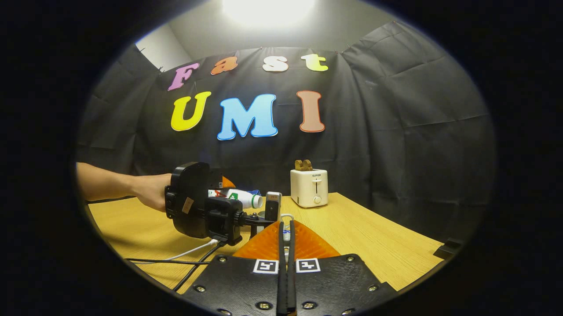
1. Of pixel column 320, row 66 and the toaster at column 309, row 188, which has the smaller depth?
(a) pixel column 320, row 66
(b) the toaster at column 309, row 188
b
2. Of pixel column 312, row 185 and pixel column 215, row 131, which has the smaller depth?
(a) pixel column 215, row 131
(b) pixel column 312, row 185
b
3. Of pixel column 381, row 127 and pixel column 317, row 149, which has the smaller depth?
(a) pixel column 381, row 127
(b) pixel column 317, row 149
a
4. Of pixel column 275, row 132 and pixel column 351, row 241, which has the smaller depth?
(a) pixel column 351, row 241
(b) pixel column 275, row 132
a
